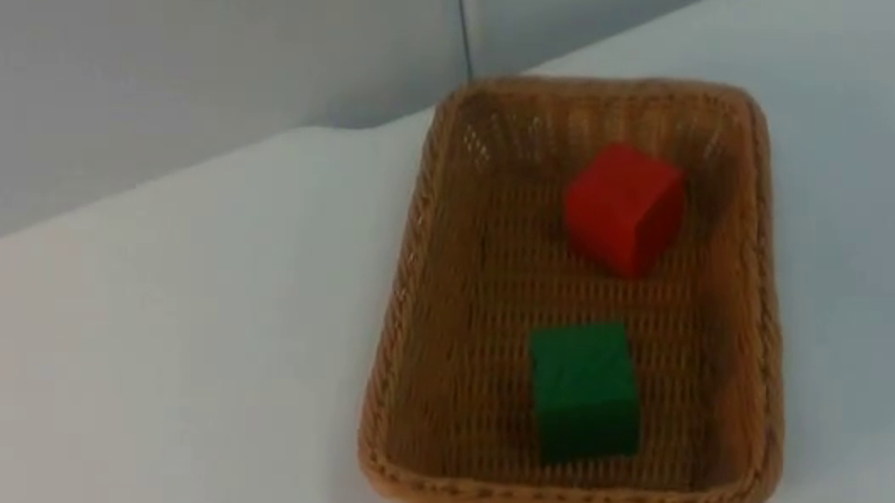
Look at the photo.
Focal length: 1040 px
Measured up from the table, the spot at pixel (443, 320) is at 3.4 cm.
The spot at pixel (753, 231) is 6.7 cm above the table.
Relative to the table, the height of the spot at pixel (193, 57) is 7.9 cm.
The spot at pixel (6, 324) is 0.0 cm above the table.
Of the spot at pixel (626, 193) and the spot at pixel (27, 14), the spot at pixel (27, 14) is higher.
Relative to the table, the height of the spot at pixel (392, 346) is 6.4 cm.
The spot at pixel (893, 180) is 0.0 cm above the table.
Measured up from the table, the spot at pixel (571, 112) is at 5.2 cm.
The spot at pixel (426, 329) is 4.7 cm above the table.
